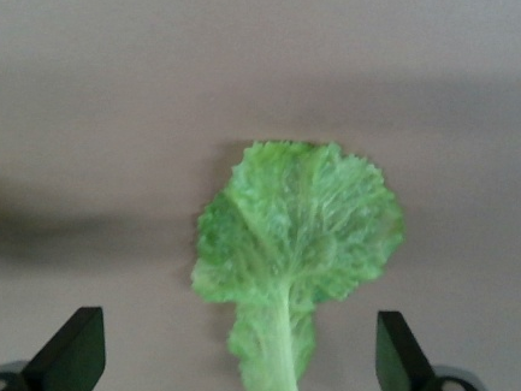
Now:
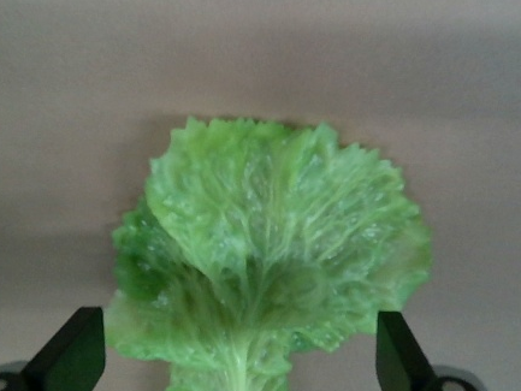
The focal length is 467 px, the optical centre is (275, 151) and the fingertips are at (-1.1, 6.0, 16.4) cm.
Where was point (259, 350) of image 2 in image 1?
[295, 294]
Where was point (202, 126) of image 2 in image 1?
[261, 146]
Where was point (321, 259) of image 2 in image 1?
[333, 230]
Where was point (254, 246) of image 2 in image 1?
[291, 221]
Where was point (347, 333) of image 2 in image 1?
[351, 285]
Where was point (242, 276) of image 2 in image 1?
[285, 240]
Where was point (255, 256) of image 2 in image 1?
[292, 228]
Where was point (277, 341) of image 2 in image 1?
[306, 290]
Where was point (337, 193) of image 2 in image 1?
[342, 186]
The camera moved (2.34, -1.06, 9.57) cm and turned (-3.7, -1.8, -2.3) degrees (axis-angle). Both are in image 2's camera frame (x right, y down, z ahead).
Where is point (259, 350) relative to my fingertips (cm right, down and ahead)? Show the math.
In image 1: (295, 294)
Lens distortion: small
Corrected for the turn = (295, 294) rotated by (3.7, 1.8, 2.3) degrees = (304, 263)
Parallax in y = 263 - 350 = -87 px
Pixels from centre = 263 - 151 = 112 px
Depth = (focal length * move down - pixels from centre * move ahead) / parallax = (467 * (-1.06) - 112 * 9.57) / (-87) = (-495.02 - 1071.84) / (-87) = -1566.86 / (-87) = 18.0 cm
Right of the camera = (x - centre x) * depth / focal length = (259 - 275) * 18.0 / 467 = -0.6 cm
Down from the camera = (y - centre y) * depth / focal length = (350 - 151) * 18.0 / 467 = 7.7 cm
Offset = (right, down, depth) - fingertips = (-0.6, 7.7, 18.0) - (-1.1, 6.0, 16.4) = (0.5, 1.7, 1.6) cm
Between the fingers? no
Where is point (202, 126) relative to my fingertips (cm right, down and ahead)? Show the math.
In image 1: (261, 146)
Lens distortion: small
Corrected for the turn = (261, 146) rotated by (3.7, 1.8, 2.3) degrees = (276, 116)
Parallax in x = 276 - 202 = 74 px
Pixels from centre = 276 - 275 = 1 px
Depth = (focal length * move right - pixels from centre * move ahead) / parallax = (467 * 2.34 - 1 * 9.57) / 74 = (1092.78 - 9.57) / 74 = 1083.21 / 74 = 14.6 cm
Right of the camera = (x - centre x) * depth / focal length = (202 - 275) * 14.6 / 467 = -2.3 cm
Down from the camera = (y - centre y) * depth / focal length = (126 - 151) * 14.6 / 467 = -0.8 cm
Offset = (right, down, depth) - fingertips = (-2.3, -0.8, 14.6) - (-1.1, 6.0, 16.4) = (-1.2, -6.8, -1.8) cm
Between the fingers? no
